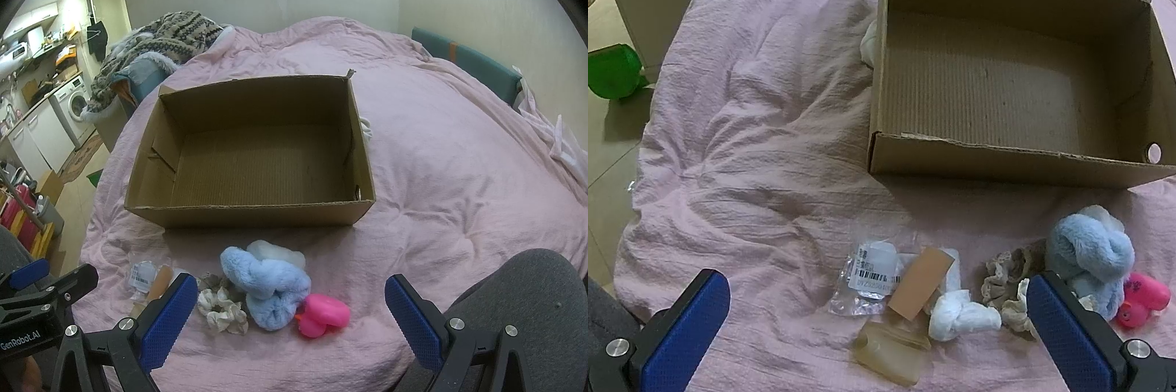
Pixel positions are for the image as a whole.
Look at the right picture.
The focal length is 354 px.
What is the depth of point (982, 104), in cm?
32.0
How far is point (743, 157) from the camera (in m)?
0.288
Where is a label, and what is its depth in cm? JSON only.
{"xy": [866, 277], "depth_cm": 22.3}
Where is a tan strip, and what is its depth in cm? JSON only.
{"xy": [921, 283], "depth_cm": 22.2}
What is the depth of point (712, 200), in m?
0.269
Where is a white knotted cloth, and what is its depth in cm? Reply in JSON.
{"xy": [961, 317], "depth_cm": 20.1}
